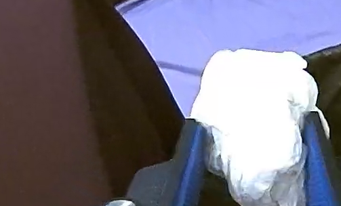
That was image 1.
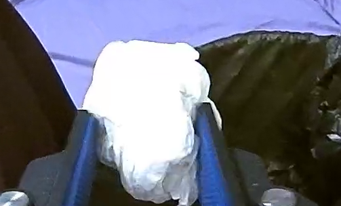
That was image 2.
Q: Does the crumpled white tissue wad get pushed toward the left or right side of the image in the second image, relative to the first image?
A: Left
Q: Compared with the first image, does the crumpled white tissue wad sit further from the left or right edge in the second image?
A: Right
